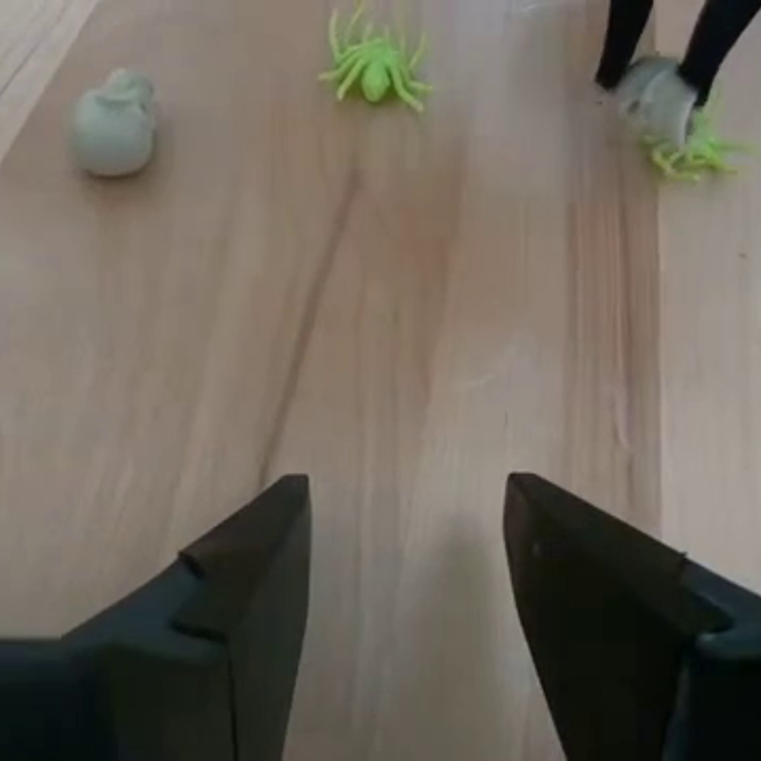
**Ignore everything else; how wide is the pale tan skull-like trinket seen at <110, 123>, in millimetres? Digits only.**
16

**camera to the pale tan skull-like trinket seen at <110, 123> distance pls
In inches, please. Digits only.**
5.3

